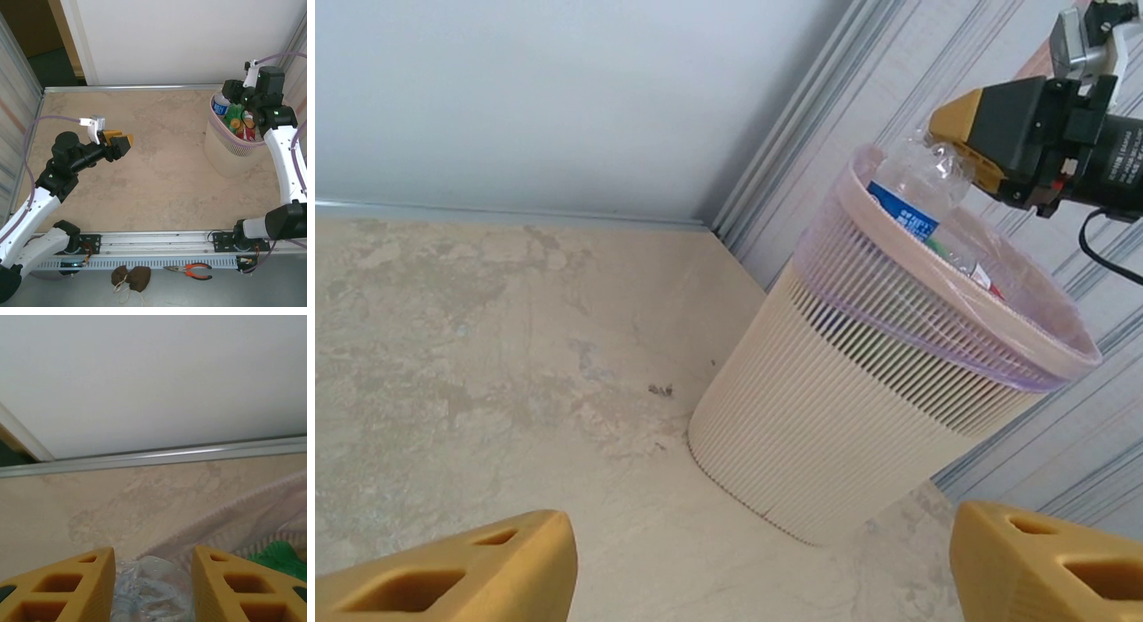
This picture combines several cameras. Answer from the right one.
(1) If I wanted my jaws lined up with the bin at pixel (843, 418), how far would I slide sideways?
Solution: Right 7.1 cm
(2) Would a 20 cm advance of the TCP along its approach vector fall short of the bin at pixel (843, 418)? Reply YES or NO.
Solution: YES
